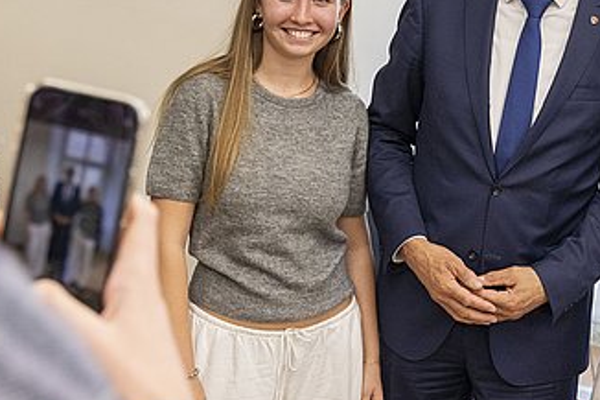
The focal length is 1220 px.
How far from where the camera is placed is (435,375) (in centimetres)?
260

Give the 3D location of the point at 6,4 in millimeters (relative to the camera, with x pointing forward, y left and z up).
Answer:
(3152, 761, 506)

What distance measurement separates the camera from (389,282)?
261cm

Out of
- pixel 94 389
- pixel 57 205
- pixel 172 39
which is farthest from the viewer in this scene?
pixel 172 39

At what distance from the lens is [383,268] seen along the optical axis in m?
2.62

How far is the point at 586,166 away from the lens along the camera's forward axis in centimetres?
251

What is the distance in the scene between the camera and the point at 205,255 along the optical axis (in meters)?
2.39

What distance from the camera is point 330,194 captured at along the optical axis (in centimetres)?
242

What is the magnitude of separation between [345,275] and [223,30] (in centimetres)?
85

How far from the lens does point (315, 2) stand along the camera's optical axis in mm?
2346

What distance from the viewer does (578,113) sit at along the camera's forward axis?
247 centimetres

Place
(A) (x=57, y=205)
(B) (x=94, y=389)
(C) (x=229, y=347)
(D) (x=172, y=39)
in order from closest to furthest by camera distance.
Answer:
(B) (x=94, y=389) < (A) (x=57, y=205) < (C) (x=229, y=347) < (D) (x=172, y=39)

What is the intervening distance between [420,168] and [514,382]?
48 centimetres

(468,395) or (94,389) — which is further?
(468,395)

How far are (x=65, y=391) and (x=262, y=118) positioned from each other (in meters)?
1.95

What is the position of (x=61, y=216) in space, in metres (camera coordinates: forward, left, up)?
(0.79, 0.15, -0.01)

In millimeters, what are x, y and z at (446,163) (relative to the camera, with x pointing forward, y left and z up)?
(2533, -305, 77)

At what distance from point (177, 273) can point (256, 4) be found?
55cm

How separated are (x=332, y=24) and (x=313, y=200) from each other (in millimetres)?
345

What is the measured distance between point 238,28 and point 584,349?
1.00 m

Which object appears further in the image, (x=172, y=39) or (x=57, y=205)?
(x=172, y=39)

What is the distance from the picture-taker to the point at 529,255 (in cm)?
249
